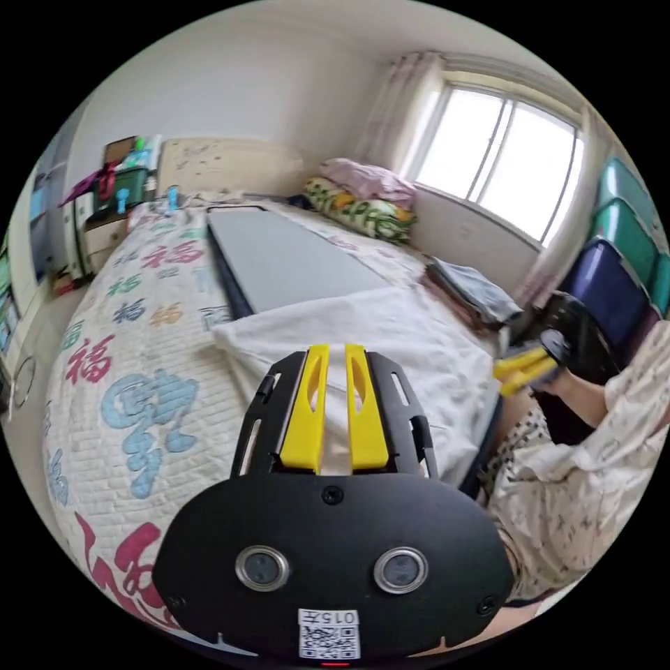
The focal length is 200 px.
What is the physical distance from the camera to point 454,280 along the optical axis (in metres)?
1.182

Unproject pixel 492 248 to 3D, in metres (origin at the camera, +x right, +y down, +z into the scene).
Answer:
(1.888, -1.149, 1.799)

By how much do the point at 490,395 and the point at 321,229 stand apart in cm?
182.9

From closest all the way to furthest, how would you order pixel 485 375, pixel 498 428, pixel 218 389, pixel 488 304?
pixel 218 389, pixel 498 428, pixel 485 375, pixel 488 304

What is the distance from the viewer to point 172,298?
0.543 meters

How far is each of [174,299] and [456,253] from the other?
2.895 metres

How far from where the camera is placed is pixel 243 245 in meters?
0.945

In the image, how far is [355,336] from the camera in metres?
0.560

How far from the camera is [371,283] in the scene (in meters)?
0.988

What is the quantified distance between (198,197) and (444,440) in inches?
123.59

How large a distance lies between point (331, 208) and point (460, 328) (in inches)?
91.17

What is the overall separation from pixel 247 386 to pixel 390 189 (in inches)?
102.60

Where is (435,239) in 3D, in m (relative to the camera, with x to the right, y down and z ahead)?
(1.367, -1.439, 2.333)

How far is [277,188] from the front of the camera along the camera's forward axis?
104.45 inches

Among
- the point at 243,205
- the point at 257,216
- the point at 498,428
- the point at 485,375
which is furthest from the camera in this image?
the point at 243,205

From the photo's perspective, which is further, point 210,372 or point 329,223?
point 329,223

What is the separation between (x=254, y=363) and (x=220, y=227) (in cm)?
127.8

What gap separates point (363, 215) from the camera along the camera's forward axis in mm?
1999

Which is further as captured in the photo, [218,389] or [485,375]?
[485,375]

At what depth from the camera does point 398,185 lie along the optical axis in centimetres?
192.9

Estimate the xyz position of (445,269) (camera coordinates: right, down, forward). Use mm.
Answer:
(775, -526, 1239)

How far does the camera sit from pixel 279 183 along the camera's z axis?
261.3cm

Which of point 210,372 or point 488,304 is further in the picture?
point 488,304
